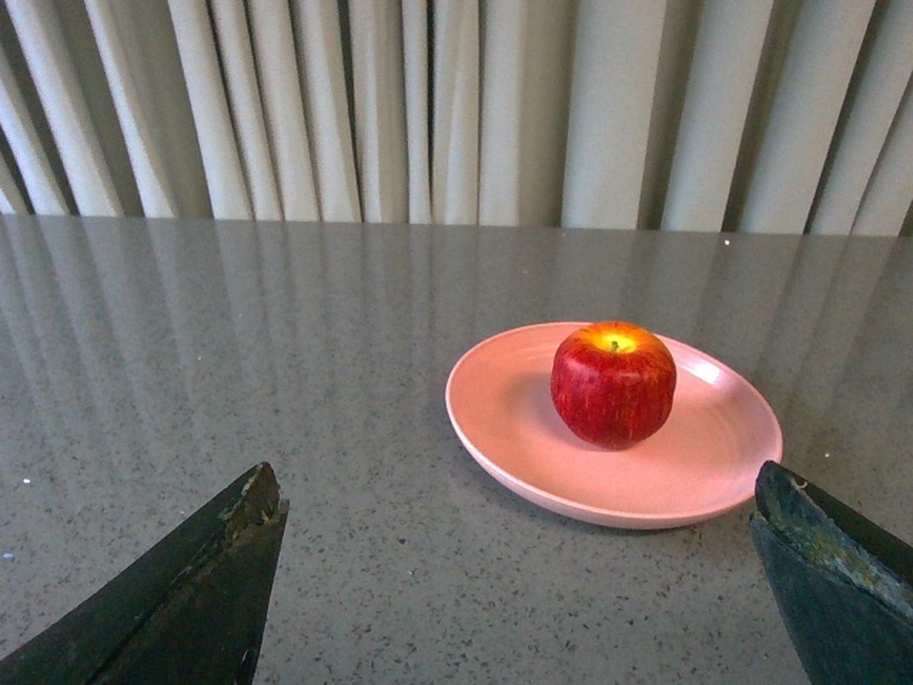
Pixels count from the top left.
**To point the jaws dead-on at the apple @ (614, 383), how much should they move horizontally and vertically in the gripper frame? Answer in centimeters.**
To line the gripper up with the apple @ (614, 383) in its own frame, it should move 7.5 centimeters to the right and 9.6 centimeters down.

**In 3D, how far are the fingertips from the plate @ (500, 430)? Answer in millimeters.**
Approximately 250 millimeters.

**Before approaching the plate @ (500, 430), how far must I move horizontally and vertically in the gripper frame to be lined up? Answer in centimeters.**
Shift 1.8 centimeters to the right and 14.8 centimeters down.

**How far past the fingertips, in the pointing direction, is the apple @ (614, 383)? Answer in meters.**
Looks like 0.175 meters.

